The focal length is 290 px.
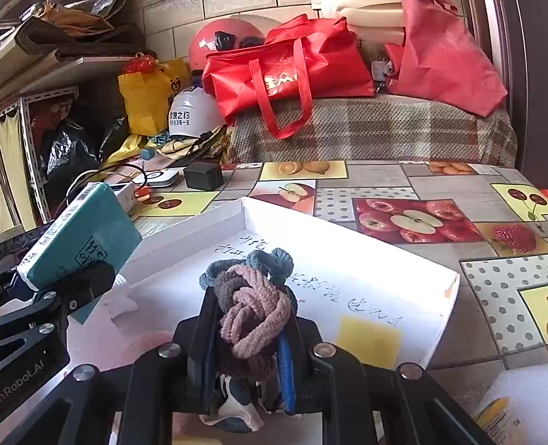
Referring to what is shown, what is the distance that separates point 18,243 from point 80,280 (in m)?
0.204

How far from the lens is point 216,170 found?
1.607ft

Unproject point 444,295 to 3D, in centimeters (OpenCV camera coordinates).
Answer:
(13.1, 5.4, 18.7)

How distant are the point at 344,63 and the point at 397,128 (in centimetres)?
19.0

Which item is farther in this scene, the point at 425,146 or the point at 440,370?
the point at 425,146

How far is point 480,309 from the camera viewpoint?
0.639 ft

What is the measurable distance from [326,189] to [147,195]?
31.6cm

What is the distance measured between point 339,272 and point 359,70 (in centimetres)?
54.3

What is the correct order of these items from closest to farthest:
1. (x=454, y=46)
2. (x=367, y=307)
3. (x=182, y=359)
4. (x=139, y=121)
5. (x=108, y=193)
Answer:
1. (x=182, y=359)
2. (x=108, y=193)
3. (x=367, y=307)
4. (x=454, y=46)
5. (x=139, y=121)

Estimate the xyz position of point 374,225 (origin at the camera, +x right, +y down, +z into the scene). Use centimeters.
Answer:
(12.1, 0.4, 33.3)

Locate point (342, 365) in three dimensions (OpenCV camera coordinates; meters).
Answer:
(0.020, 0.040, 0.072)

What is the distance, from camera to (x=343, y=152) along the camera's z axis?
0.657 meters

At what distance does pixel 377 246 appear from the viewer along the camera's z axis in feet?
0.732

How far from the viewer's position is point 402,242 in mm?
294

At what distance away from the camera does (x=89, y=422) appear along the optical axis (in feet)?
0.151

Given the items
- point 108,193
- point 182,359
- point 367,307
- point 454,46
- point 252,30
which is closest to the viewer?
point 182,359

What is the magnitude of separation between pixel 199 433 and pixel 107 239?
11.8cm

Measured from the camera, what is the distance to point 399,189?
426 millimetres

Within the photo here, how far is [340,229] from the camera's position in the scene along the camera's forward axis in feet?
0.829

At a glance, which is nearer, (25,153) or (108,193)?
(108,193)

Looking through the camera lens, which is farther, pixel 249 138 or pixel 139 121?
pixel 139 121

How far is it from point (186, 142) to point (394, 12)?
2.251 feet

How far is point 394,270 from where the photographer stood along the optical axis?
21.5 centimetres
